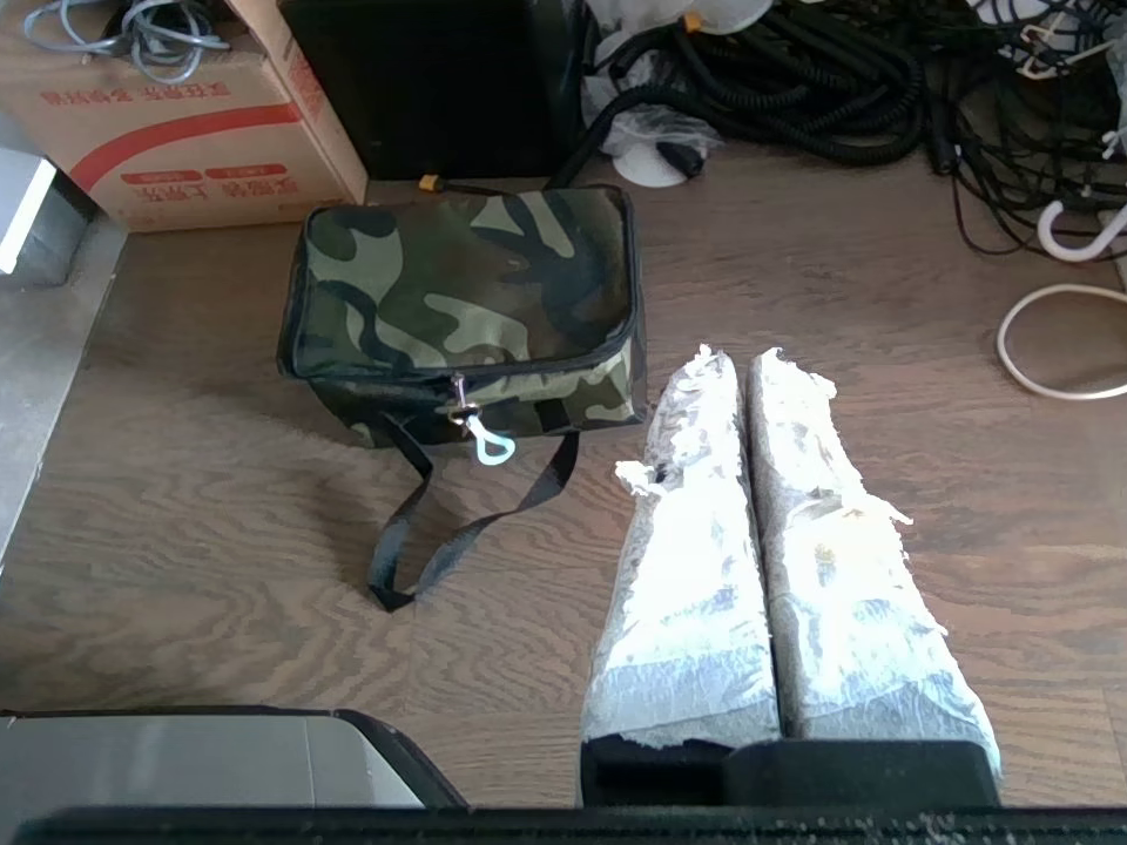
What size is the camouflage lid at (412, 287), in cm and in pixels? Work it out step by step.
Physical size ≈ 30.9 cm
Endpoints: (288, 300), (634, 265)
Size in the image = √((634 − 288)² + (300 − 265)²) = 348 px
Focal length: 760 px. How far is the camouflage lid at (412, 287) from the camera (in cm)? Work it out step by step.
Distance = focal length × physical size ÷ size in the image = 760 × 30.9 ÷ 348 = 67.5 cm
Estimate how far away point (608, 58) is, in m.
0.940
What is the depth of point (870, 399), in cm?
78.9
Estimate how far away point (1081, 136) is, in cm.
91.5
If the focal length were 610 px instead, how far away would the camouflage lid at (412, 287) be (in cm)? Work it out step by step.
Distance = focal length × physical size ÷ size in the image = 610 × 30.9 ÷ 348 = 54.2 cm
